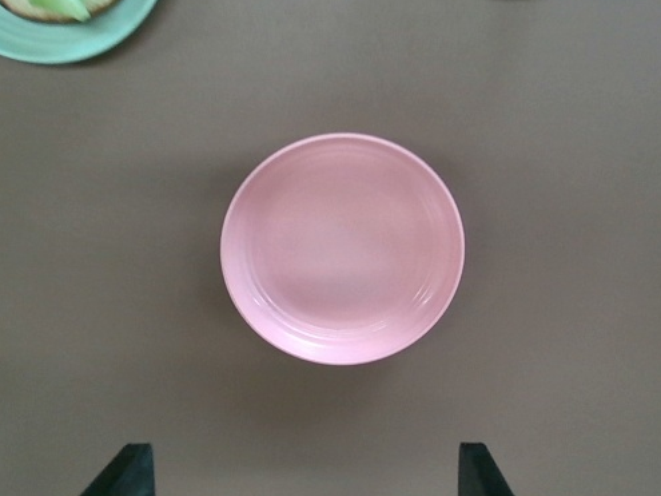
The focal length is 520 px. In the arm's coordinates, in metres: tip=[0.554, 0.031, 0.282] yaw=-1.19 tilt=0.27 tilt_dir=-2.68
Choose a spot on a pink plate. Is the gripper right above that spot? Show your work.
Pink plate: pixel (343, 233)
Where the gripper would land: (319, 212)
Gap right in the picture ~ 0.020 m
Gap up in the picture ~ -0.018 m
Picture right, in the arm's axes = (cos(yaw), sin(yaw)) = (cos(-1.19), sin(-1.19)) = (0.372, -0.928)
Picture up, in the arm's axes = (-sin(yaw), cos(yaw)) = (0.928, 0.372)
Move = gap right * picture right + gap up * picture up = 0.020 * (0.372, -0.928) + (-0.018) * (0.928, 0.372) = (-0.009, -0.025) m
Goal = tip + move = (0.554, 0.031) + (-0.009, -0.025) = (0.545, 0.006) m
Distance to move = sqrt((-0.009)**2 + (-0.025)**2) = 0.027 m
Lined up (within 0.02 m)? 0.027 >= 0.02, so no
